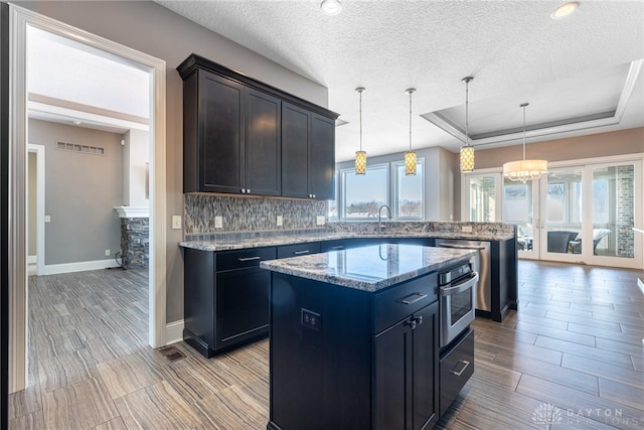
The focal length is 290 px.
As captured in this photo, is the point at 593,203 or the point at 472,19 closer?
the point at 472,19

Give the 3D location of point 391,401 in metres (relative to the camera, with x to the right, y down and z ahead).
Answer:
(0.28, 0.75, 1.16)

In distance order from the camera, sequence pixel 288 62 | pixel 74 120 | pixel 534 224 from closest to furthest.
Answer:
pixel 288 62 < pixel 74 120 < pixel 534 224

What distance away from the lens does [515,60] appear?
10.5 ft

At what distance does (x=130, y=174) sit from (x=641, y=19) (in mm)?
7787

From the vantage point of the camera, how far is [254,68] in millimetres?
3182

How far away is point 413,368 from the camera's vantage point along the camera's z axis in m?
1.29

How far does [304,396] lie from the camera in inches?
51.4

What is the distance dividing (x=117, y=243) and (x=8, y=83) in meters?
5.24

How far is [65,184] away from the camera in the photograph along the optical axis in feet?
18.5

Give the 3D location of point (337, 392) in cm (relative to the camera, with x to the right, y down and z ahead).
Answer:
(6, 73, 119)

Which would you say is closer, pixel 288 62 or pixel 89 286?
pixel 288 62

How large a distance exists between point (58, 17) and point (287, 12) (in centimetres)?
165

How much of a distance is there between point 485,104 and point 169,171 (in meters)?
5.06

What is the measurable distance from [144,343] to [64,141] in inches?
210

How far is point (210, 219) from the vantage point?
291 centimetres

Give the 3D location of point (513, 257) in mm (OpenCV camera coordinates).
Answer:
(2381, 525, 3572)

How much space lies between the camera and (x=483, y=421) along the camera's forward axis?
1604 millimetres

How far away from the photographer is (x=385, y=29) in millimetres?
2705

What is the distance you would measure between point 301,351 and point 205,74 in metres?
2.39

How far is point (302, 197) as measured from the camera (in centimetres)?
350

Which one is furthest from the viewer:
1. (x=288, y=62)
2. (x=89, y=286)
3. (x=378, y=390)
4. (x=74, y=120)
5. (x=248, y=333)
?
(x=74, y=120)

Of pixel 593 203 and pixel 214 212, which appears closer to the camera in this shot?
pixel 214 212
